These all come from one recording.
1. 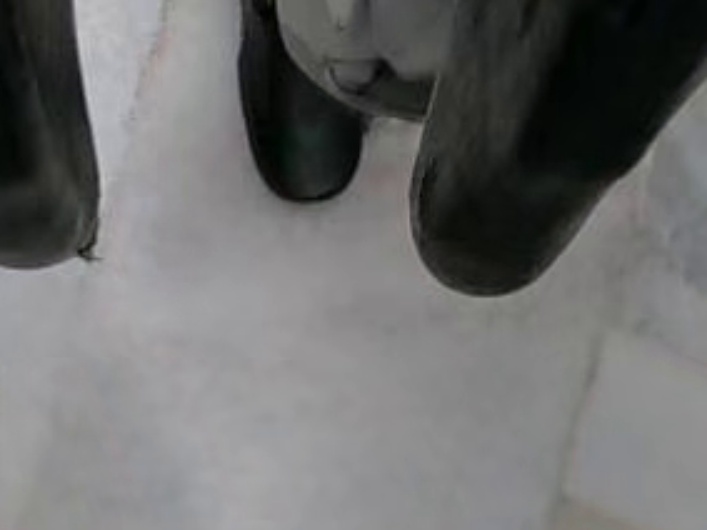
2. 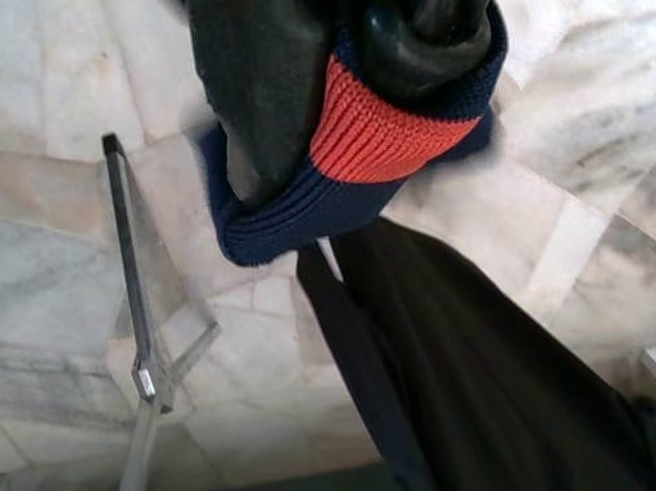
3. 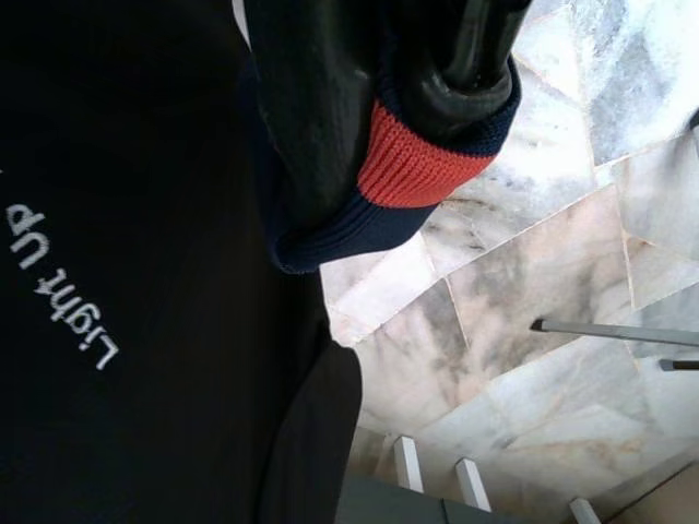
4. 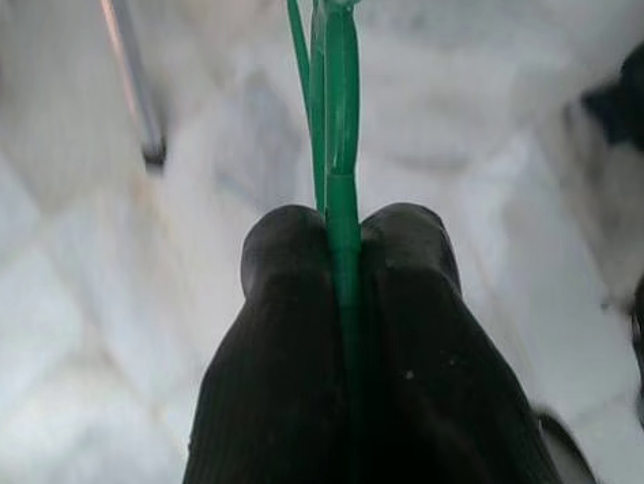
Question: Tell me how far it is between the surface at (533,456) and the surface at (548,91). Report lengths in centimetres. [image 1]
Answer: 58.1 cm

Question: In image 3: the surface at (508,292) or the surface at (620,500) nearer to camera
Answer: the surface at (508,292)

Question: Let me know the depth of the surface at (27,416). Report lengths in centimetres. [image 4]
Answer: 66.7 cm

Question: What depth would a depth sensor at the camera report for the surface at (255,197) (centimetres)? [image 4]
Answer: 64.6 cm

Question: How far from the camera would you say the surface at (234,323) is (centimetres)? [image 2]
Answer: 103.4 cm

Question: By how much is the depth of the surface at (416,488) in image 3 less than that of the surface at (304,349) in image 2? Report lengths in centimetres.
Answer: 14.9 cm

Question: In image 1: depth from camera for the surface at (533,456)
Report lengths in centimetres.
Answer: 63.2 cm

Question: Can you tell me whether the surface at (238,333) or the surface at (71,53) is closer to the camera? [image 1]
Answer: the surface at (71,53)

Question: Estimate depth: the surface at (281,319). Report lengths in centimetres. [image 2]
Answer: 105.0 cm

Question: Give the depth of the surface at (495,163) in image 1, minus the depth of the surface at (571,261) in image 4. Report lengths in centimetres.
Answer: -53.9 cm

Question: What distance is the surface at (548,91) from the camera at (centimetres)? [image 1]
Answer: 7.4 cm

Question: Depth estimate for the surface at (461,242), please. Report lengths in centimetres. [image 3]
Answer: 82.3 cm

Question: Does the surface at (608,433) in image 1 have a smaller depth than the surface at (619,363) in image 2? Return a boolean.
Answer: true

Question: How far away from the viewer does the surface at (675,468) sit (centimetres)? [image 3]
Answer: 119.7 cm

